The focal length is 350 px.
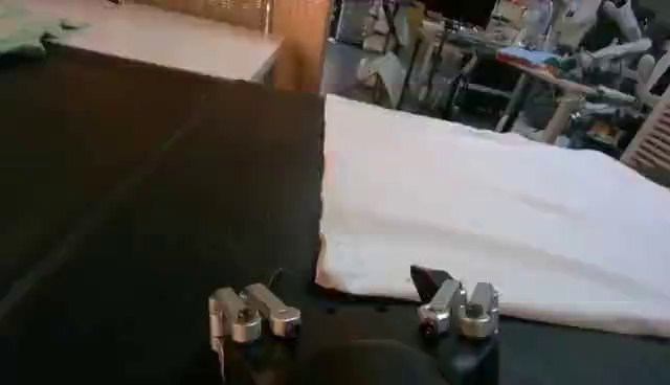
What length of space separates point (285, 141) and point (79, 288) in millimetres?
295

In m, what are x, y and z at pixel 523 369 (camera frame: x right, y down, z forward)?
(0.132, 0.122, 0.236)

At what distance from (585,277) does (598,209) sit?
0.194 m

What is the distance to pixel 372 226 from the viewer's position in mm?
343

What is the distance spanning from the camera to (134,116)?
0.446m

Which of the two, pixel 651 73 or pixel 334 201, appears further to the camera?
pixel 651 73

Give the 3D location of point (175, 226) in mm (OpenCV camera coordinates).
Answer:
(-134, 29, 294)

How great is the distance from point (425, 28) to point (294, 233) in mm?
3465

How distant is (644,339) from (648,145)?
5.214 feet

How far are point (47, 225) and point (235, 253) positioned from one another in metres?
0.145

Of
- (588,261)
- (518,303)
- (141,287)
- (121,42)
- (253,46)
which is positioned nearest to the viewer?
(141,287)

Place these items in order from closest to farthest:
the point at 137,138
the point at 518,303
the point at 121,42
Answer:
1. the point at 518,303
2. the point at 137,138
3. the point at 121,42

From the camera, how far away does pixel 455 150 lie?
55.8 cm

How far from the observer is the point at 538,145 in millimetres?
657

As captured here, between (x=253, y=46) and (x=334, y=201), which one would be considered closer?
(x=334, y=201)

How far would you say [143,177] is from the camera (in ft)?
1.120

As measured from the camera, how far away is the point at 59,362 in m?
0.187

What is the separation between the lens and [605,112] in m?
1.756

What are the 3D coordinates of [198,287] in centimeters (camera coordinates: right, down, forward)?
(-9.6, 6.7, 24.6)

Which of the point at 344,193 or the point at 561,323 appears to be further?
the point at 344,193

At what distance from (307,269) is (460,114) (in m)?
3.871

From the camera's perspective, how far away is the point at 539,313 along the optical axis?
0.279 metres

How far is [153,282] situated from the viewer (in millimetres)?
241
